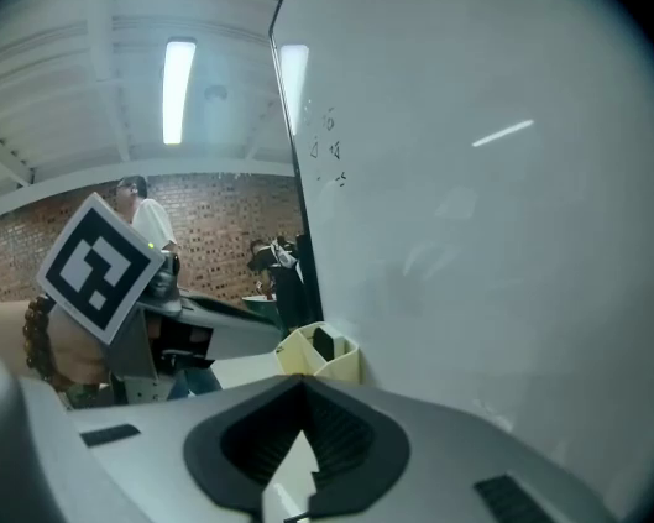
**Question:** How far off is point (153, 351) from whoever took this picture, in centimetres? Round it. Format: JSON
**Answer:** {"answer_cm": 9}

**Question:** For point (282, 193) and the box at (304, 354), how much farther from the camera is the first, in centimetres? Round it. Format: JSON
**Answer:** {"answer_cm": 274}

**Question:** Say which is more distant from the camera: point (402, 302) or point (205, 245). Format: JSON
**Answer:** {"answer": "point (205, 245)"}

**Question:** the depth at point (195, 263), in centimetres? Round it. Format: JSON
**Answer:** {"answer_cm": 206}

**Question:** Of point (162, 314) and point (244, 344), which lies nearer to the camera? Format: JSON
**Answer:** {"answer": "point (162, 314)"}

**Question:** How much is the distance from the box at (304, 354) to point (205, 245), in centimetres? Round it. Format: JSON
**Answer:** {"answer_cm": 246}

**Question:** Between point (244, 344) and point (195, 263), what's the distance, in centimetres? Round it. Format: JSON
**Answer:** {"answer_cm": 252}

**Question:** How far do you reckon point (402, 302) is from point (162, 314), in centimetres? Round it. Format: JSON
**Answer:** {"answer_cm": 19}

